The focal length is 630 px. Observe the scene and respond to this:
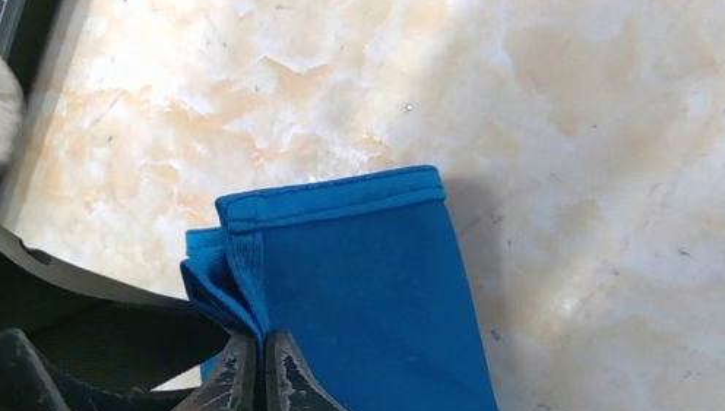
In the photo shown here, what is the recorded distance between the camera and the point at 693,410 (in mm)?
155

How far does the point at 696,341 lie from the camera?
0.16 m

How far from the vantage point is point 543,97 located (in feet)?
0.59

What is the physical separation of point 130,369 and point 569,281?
0.12 m

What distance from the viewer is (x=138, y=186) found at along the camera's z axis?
241 mm

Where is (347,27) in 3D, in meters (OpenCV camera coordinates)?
(-0.006, -0.057, 0.208)

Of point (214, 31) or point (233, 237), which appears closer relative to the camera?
point (233, 237)

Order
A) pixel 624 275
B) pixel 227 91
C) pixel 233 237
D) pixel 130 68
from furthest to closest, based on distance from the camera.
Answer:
pixel 130 68 > pixel 227 91 > pixel 624 275 > pixel 233 237

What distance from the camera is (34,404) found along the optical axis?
0.245 ft

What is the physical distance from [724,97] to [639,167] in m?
0.02

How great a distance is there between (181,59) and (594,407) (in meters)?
0.18

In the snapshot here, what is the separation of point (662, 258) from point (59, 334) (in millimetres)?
144

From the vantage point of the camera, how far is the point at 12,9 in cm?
25.5

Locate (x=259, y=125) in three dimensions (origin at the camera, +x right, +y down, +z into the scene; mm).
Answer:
(-36, -28, 219)

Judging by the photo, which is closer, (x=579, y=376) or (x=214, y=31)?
(x=579, y=376)

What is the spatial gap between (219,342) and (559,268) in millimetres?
97

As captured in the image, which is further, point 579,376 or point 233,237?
point 579,376

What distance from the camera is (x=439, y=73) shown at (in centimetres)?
19.3

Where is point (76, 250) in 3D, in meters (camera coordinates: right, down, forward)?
(-0.121, 0.019, 0.254)

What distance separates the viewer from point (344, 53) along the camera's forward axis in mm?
207

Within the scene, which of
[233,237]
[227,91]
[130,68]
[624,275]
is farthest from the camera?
[130,68]

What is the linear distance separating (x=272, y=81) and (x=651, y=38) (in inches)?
4.44

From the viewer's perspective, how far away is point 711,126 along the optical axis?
161 millimetres
